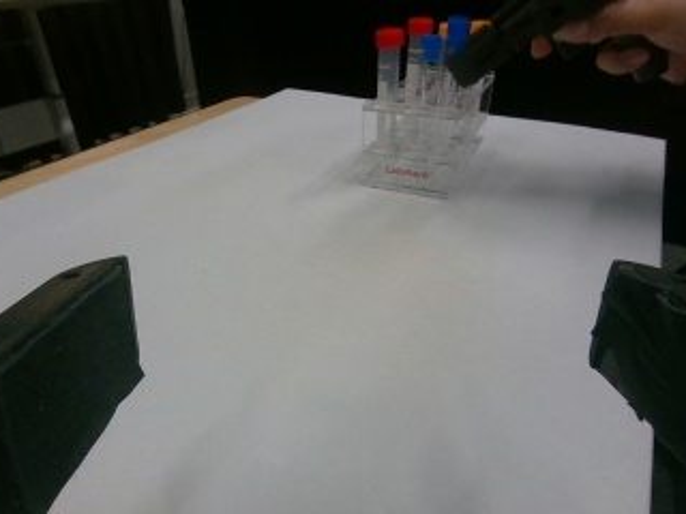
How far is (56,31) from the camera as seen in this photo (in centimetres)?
193.6

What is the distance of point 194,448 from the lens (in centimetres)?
19.6

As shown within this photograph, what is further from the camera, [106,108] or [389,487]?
[106,108]

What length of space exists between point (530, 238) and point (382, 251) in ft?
0.357

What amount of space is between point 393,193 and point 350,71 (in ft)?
2.925

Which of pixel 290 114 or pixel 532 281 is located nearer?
pixel 532 281

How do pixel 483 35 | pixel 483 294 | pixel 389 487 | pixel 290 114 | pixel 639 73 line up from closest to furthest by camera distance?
1. pixel 389 487
2. pixel 483 294
3. pixel 483 35
4. pixel 639 73
5. pixel 290 114

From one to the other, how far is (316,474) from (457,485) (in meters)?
0.056

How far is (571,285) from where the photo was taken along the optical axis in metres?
0.295

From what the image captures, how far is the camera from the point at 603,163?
462mm

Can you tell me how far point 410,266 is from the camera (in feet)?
1.026

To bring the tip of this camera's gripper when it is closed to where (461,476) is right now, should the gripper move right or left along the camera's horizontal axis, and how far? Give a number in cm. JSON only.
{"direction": "right", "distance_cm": 4.4}

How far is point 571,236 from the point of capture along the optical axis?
346 mm

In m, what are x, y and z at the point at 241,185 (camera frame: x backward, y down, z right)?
(-0.424, -0.066, -0.094)

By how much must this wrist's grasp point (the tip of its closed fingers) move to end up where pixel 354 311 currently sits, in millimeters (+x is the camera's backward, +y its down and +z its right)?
(-160, 24, 3)

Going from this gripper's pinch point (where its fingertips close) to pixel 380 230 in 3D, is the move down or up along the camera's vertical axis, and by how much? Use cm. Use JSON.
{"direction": "up", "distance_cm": 2.8}

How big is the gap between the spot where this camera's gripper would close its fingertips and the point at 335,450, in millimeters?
112

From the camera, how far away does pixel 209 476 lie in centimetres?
18.6

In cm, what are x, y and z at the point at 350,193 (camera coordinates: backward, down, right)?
(-40.8, -5.5, 0.6)

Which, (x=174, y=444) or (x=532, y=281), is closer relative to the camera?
(x=174, y=444)

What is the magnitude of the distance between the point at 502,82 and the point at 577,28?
772 mm

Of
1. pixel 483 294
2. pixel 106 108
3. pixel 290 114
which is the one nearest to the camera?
pixel 483 294

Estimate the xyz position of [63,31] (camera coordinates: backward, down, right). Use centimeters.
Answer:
(-195.7, -98.8, -122.1)

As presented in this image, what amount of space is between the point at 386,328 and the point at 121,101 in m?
2.476

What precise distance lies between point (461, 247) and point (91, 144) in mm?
2375

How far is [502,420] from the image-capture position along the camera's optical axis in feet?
0.691

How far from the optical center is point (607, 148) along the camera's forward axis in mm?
495
